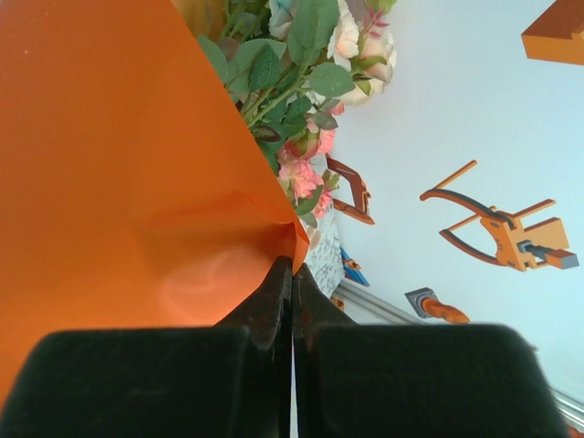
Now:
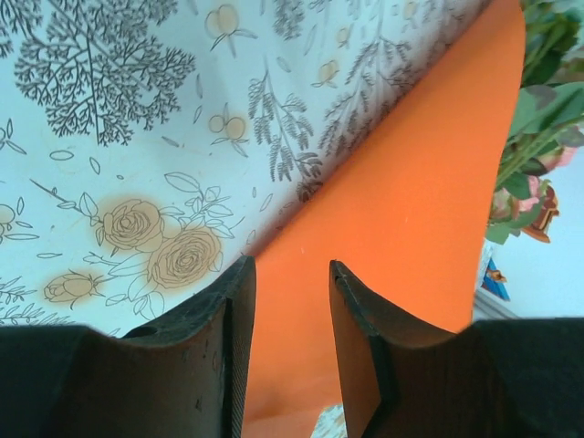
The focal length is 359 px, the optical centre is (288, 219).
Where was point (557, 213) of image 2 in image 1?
[369, 195]
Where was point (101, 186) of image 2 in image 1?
out of view
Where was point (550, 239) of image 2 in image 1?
[374, 221]
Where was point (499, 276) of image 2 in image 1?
[354, 264]
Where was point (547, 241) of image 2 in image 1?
[372, 223]
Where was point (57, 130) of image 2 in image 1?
out of view
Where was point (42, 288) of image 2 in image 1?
out of view
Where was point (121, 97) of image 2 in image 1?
out of view
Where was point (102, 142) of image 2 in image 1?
out of view
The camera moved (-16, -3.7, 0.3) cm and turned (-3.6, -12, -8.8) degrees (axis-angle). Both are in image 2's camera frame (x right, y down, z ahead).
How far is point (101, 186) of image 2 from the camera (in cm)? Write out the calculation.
In image 1: out of view, so can't triangulate
Depth ≈ 14.7 cm
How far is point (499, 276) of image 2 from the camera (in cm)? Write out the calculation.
In image 1: (354, 264)
Lens distortion: small
With the camera's turn undone = (354, 264) rotated by (3.6, 12, 8.8) degrees = (428, 259)
Shift in x = 428 − 499 = -71 px
Pixels from centre = 428 − 288 = 140 px
Depth = (focal length × move right − pixels from centre × move ahead) / shift = (359 × (-16) − 140 × 0.3) / (-71) = (-5744 − 42) / (-71) = -5786 / (-71) = 81.5 cm
